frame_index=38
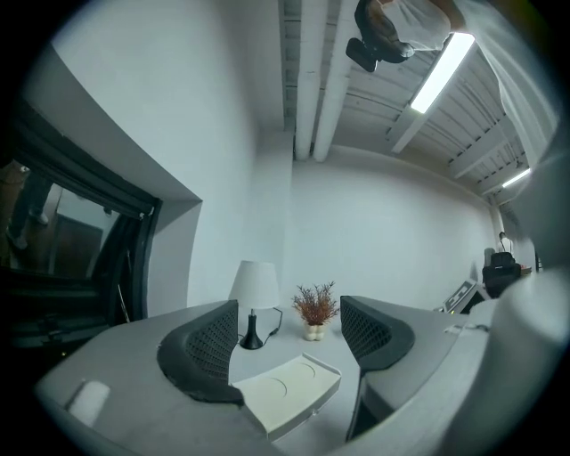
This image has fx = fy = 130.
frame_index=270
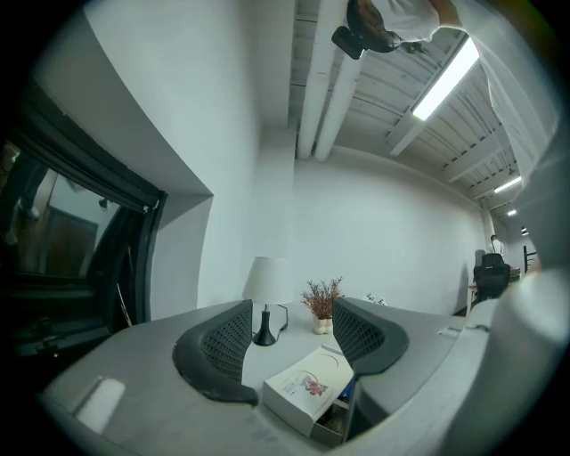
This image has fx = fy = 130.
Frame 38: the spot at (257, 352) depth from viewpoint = 399 mm
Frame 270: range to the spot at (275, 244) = 1074 mm
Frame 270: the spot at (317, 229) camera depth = 1315 mm
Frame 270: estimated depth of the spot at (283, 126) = 1304 mm
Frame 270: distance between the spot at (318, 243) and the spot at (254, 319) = 886 mm
